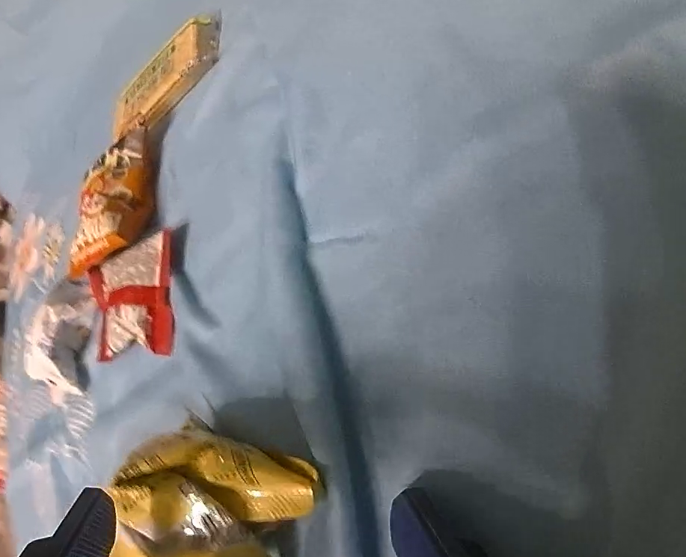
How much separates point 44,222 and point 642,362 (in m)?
0.494

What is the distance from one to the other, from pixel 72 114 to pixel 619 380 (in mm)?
538

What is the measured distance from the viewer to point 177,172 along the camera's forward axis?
9.35 inches

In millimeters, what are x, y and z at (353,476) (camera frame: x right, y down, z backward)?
(4, 55, -122)

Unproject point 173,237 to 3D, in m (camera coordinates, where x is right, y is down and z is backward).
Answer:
(-0.084, -0.023, -0.223)

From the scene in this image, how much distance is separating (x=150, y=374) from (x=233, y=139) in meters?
0.122

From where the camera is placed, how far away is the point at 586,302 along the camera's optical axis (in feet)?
0.321

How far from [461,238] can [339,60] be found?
0.315ft

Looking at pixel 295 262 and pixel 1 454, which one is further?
pixel 1 454

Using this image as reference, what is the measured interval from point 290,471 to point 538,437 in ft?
0.235

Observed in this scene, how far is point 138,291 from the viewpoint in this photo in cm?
21.1

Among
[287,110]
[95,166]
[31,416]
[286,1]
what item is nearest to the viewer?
[287,110]

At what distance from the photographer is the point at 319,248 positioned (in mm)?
156

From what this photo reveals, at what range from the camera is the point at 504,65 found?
0.411 ft

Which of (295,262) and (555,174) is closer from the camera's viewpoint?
(555,174)

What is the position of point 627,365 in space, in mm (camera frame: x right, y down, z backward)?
(64, 15, -88)

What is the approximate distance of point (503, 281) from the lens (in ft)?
0.371

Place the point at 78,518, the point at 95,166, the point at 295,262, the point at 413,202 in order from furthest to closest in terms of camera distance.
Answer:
the point at 95,166 → the point at 295,262 → the point at 413,202 → the point at 78,518

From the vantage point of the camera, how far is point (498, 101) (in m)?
0.125

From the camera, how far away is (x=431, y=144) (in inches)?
5.39

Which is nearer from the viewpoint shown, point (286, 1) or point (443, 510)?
point (443, 510)

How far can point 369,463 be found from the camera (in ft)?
0.402
